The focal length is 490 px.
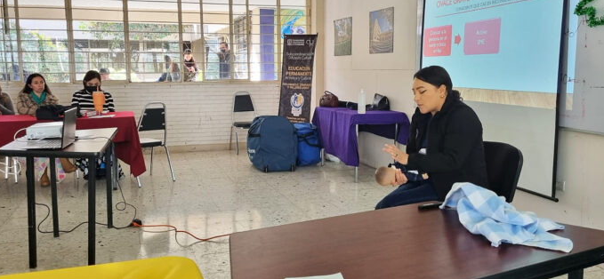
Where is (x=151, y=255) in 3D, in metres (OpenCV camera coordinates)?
(-0.95, 0.73, 3.07)

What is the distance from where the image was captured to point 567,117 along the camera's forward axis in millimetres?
3063

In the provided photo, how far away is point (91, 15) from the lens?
6562 millimetres

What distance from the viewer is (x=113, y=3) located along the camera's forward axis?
666 cm

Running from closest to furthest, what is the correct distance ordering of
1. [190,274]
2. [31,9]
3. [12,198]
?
1. [190,274]
2. [12,198]
3. [31,9]

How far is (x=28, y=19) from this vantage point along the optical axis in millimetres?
6331

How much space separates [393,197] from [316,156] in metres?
3.33

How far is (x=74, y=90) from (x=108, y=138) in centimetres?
396

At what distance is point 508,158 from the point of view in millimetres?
2170

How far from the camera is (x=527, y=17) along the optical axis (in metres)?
3.25

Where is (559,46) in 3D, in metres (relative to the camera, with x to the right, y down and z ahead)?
(1.58, -0.57, 3.01)

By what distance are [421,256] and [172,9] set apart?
6421mm

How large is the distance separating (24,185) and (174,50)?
9.48 feet

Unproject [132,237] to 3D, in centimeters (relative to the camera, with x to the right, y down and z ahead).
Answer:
(-119, 69, 340)

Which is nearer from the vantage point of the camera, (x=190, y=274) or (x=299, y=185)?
(x=190, y=274)

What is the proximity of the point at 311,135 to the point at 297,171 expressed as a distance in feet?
1.60

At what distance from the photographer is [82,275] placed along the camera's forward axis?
133 centimetres

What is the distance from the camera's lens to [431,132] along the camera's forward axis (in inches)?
94.6

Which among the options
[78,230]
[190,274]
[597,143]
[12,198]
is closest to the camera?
[190,274]

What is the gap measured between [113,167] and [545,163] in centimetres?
368

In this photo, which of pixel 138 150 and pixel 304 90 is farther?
pixel 304 90

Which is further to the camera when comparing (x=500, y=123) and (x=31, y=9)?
(x=31, y=9)

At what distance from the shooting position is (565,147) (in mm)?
3116
